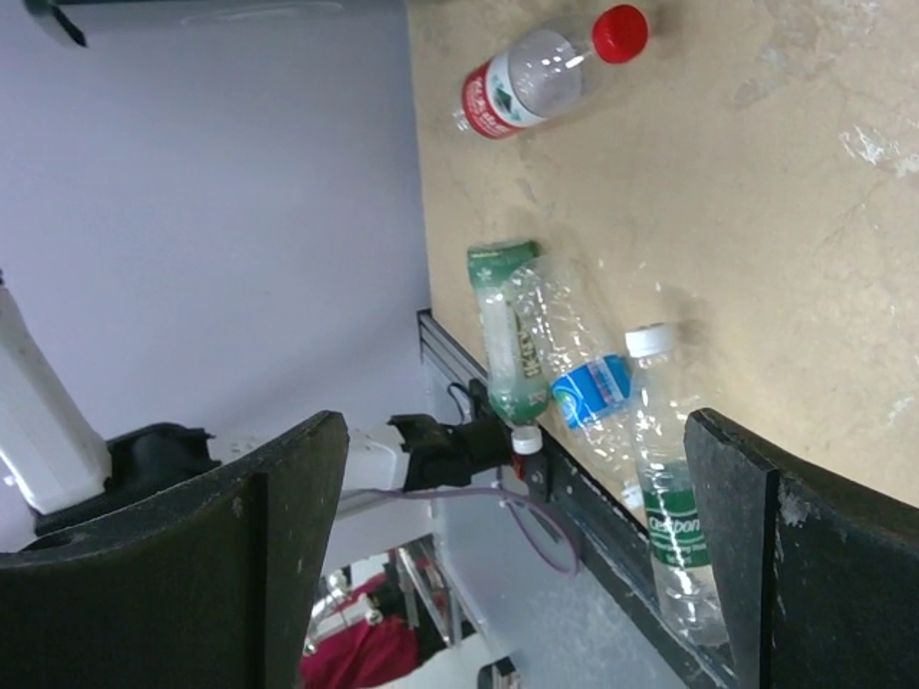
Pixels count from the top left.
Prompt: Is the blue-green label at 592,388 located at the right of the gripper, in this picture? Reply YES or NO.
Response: YES

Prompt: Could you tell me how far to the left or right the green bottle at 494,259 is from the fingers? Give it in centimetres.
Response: left 2.2 centimetres

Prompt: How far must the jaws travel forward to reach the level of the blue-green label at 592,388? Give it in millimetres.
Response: 204 millimetres

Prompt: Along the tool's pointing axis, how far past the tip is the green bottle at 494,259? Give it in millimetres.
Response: 347 millimetres

